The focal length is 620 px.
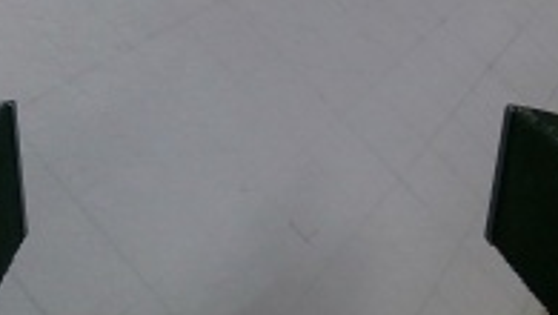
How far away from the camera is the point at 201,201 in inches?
5.56

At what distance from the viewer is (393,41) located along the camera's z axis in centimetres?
21.2

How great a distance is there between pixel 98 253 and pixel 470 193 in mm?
115

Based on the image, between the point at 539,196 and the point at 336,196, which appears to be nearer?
the point at 539,196

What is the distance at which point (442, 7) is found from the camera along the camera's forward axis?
0.785 feet

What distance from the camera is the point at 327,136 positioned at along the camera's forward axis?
17.3 centimetres

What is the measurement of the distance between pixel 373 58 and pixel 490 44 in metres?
0.064

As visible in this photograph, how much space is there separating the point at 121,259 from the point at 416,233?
0.270 ft

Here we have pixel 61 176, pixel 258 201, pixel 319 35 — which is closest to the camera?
pixel 61 176

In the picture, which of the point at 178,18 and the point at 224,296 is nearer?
the point at 224,296

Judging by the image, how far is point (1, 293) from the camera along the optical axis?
10.9cm

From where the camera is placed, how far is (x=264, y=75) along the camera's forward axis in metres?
0.173

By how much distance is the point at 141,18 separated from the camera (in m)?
0.160

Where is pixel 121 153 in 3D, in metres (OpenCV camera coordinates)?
(-0.035, -0.001, 0.136)

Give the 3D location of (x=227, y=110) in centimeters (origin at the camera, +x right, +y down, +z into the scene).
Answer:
(-1.4, -1.2, 15.9)

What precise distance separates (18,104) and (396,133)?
0.356ft

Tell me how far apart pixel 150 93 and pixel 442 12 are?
13.3 centimetres

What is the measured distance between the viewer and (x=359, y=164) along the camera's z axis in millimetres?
173

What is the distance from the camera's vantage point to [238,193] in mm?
148

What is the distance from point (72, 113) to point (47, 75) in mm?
11

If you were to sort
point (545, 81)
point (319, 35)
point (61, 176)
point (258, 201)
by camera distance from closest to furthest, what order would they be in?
point (61, 176), point (258, 201), point (319, 35), point (545, 81)

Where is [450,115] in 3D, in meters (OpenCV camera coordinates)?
(0.054, -0.014, 0.206)

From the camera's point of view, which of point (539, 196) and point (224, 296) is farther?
point (224, 296)
